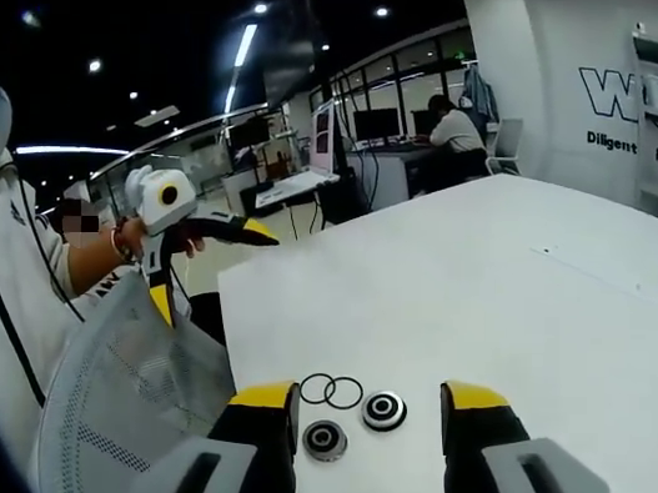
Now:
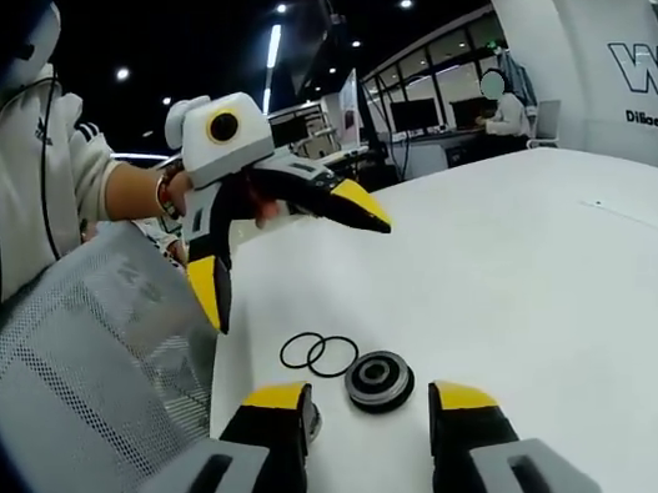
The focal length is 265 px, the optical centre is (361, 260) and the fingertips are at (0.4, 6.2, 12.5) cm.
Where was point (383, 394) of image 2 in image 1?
[390, 420]
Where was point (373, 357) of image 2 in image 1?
[379, 395]
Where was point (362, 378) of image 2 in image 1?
[375, 410]
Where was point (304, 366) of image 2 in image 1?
[322, 401]
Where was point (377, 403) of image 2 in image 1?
[387, 426]
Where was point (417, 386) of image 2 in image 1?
[411, 411]
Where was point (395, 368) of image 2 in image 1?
[394, 402]
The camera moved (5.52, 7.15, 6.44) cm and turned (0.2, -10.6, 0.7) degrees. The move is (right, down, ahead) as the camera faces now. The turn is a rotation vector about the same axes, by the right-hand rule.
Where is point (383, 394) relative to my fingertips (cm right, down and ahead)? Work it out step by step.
In image 1: (390, 420)
Lens distortion: too large to triangulate
Estimated depth ~ 14.1 cm
Right of the camera ~ 1.3 cm
Down from the camera ~ 7.9 cm
Offset = (right, down, depth) - fingertips = (1.3, 7.9, 14.1) - (0.4, 6.2, 12.5) = (0.9, 1.7, 1.6) cm
Between the fingers? no
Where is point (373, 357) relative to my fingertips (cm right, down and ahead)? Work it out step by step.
In image 1: (379, 395)
Lens distortion: significant, but it mostly cancels in the depth
With the camera's turn undone = (379, 395) rotated by (-0.2, 10.6, -0.7) degrees = (431, 400)
Disparity in x = 431 - 373 = 58 px
Pixels from centre = 431 - 361 = 70 px
Depth = (focal length * move right - pixels from centre * move ahead) / disparity = (265 * 5.52 - 70 * 6.44) / 58 = (1462.8 - 450.8) / 58 = 1012 / 58 = 17.4 cm
Right of the camera ~ 0.9 cm
Down from the camera ~ 6.7 cm
Offset = (right, down, depth) - fingertips = (0.9, 6.7, 17.4) - (0.4, 6.2, 12.5) = (0.5, 0.5, 4.9) cm
Between the fingers? no
